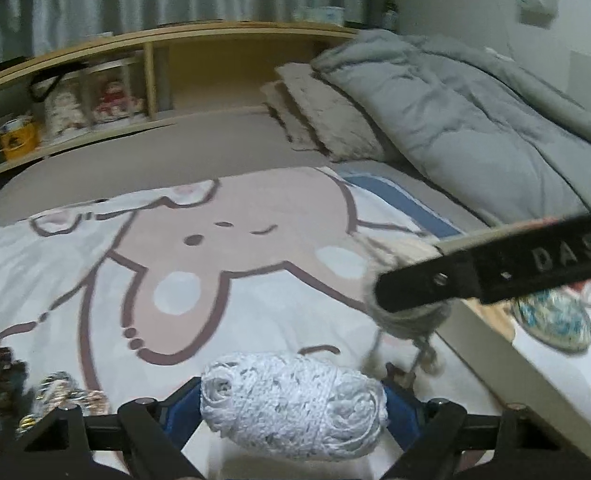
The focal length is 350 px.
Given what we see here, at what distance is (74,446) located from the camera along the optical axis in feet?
0.199

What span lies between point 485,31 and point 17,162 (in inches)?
61.38

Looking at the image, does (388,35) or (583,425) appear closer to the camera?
(583,425)

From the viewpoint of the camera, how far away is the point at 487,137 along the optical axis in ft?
1.878

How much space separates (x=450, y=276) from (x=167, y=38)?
1018mm

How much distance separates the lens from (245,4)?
110.3 cm

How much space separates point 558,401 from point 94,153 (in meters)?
0.970

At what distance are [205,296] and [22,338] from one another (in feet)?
0.606

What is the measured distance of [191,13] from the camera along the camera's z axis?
107.5 centimetres

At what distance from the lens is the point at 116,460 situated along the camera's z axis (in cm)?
15.9

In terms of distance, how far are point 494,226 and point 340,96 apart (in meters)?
0.471

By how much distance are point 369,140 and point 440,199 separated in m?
0.241

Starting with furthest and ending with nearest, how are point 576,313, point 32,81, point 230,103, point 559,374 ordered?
point 230,103
point 32,81
point 576,313
point 559,374

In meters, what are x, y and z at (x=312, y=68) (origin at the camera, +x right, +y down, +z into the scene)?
(0.043, -0.443, 0.830)

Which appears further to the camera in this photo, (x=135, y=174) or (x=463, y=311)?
(x=135, y=174)

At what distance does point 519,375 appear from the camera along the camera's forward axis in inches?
7.54

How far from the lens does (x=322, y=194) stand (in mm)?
492

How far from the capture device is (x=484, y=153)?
1.769ft

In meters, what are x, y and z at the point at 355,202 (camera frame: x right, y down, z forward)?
(0.081, -0.051, 0.470)

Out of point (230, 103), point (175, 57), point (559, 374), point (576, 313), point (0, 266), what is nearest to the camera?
point (559, 374)

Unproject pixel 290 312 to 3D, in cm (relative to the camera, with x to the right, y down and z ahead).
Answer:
(-0.4, 6.2, 29.7)

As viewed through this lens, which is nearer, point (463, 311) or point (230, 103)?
point (463, 311)

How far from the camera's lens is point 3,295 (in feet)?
0.966
